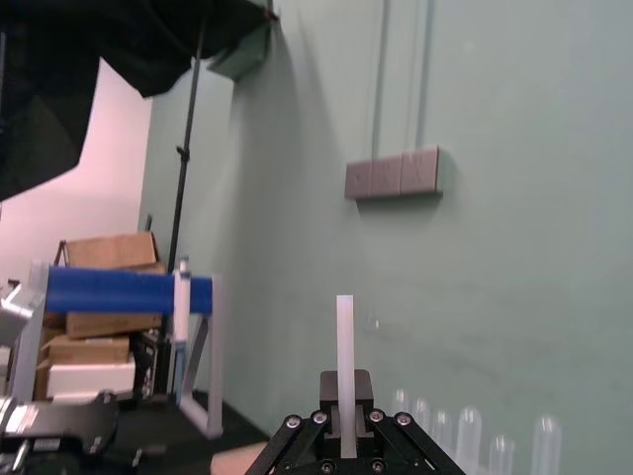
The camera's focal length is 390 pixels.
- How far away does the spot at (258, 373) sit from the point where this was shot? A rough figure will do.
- 4 ft
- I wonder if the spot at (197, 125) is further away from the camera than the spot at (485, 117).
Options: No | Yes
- Yes
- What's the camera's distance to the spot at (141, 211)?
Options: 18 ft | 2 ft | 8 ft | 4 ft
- 8 ft
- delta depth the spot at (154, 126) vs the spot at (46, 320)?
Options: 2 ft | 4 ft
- 2 ft
